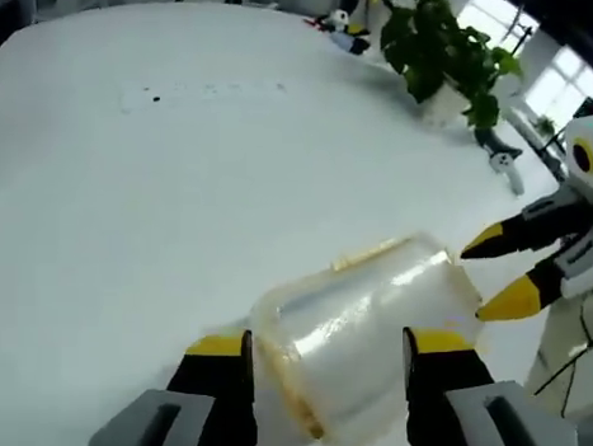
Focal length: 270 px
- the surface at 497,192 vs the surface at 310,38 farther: The surface at 310,38
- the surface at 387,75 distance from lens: 67.2cm
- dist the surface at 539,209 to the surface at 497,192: 42.6cm
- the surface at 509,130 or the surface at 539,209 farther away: The surface at 509,130
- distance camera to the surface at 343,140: 38.0cm
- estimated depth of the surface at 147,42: 37.8cm
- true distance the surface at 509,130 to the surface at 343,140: 135.7cm
